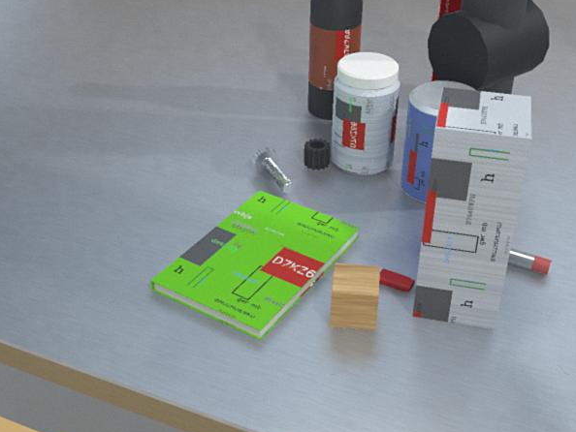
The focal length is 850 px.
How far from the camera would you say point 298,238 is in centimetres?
80.9

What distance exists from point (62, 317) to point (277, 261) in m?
0.196

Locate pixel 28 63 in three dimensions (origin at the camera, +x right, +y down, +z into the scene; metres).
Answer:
(-0.351, -0.207, 1.144)

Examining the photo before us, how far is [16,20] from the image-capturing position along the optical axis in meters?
1.264

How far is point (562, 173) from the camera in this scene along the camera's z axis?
928 mm

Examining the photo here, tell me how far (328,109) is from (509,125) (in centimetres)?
40.3

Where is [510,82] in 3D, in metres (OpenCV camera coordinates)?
(0.237, -0.142, 0.906)

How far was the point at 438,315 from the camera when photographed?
730mm

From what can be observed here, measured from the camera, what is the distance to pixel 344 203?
877 mm

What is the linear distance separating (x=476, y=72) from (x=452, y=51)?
3.7cm

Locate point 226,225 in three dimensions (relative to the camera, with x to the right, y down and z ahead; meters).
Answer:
(-0.060, 0.009, 0.826)

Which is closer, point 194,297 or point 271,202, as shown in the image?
point 194,297

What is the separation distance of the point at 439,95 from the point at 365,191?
12.9 cm

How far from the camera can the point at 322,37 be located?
0.964m

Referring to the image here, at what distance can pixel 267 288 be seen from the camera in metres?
0.750

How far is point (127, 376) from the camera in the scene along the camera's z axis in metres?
0.678

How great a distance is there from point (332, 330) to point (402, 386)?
8.2 cm

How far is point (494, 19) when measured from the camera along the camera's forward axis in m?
0.853

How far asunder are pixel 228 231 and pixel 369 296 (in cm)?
17.8
